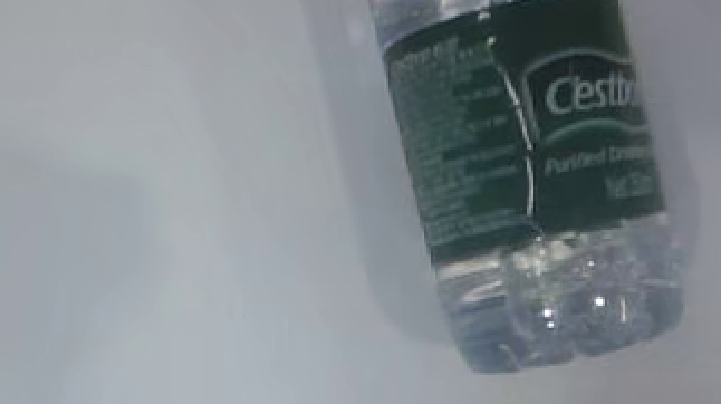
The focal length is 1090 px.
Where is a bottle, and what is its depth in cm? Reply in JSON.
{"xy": [554, 246], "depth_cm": 24.4}
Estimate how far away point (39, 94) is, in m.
0.297
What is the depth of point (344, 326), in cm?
29.9
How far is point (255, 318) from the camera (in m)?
0.298
